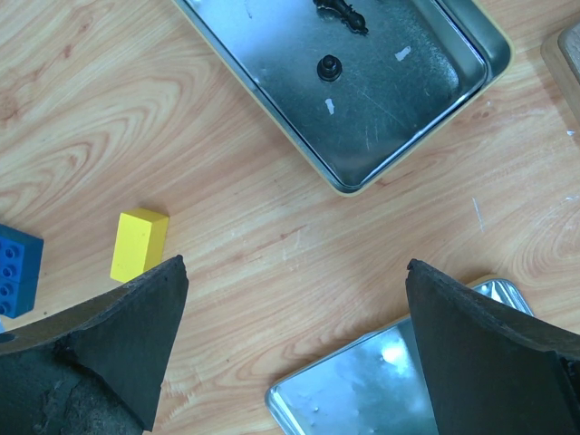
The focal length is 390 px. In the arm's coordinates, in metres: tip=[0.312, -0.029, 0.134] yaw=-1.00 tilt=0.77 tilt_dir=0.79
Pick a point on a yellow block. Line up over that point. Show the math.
Yellow block: pixel (141, 231)
Spot straight below the gripper: (332, 221)
Error right in the picture: about -0.128 m
Error up in the picture: about -0.009 m
Picture right, in the arm's axes = (cos(yaw), sin(yaw)) = (cos(-1.00), sin(-1.00)) = (0.540, -0.841)
Picture up, in the arm's axes = (-sin(yaw), cos(yaw)) = (0.841, 0.540)
Move = error right * picture right + error up * picture up = -0.128 * (0.540, -0.841) + (-0.009) * (0.841, 0.540) = (-0.077, 0.103) m
New position = tip + move = (0.312, -0.029) + (-0.077, 0.103) = (0.235, 0.074) m
Distance to move = sqrt((-0.077)^2 + 0.103^2) = 0.129 m
Lined up before the move (within 0.02 m)? 0.129 >= 0.02, so no
